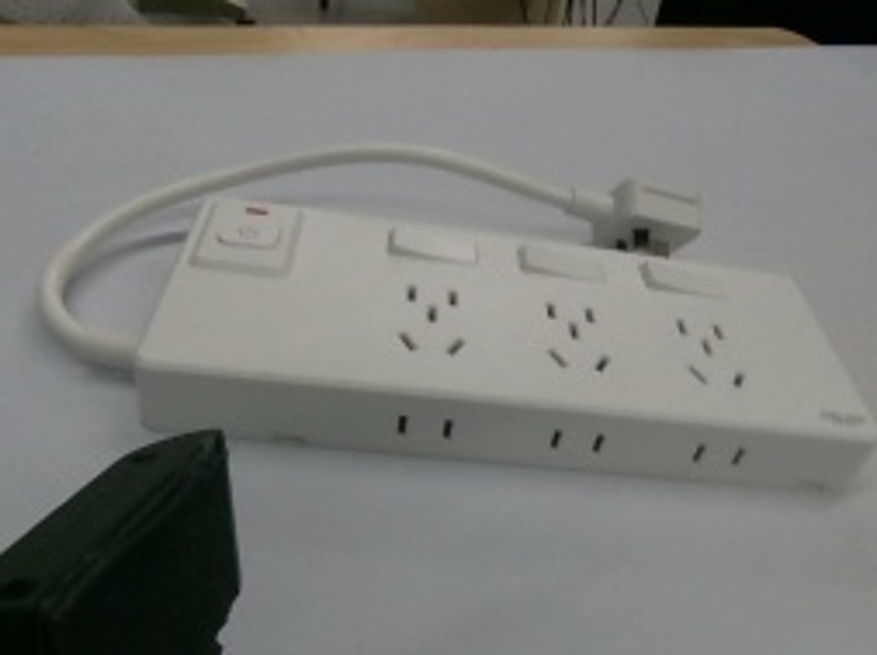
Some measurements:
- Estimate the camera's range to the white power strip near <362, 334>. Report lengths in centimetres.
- approx. 21.5 cm
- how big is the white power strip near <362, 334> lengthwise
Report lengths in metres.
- approx. 0.212 m
